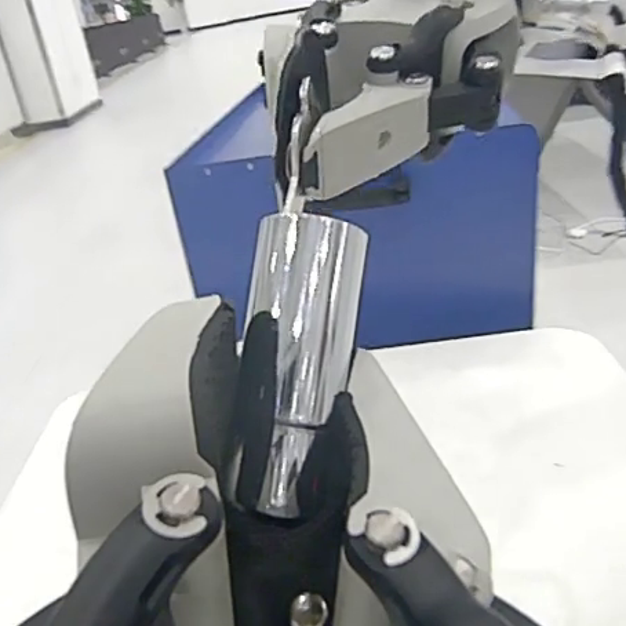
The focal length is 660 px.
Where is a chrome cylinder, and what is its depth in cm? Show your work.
Position in the image: (301, 355)
Opposite edges: (276, 515), (315, 214)
Size in pixels = sqrt((315 - 276)^2 + (515 - 214)^2) = 304 px
True size: about 5.5 cm
Distance = focal length * true size / size in pixels = 660 * 5.5 / 304 = 11.9 cm
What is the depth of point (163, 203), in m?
3.605
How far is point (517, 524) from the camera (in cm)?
49.4
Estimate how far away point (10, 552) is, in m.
0.553
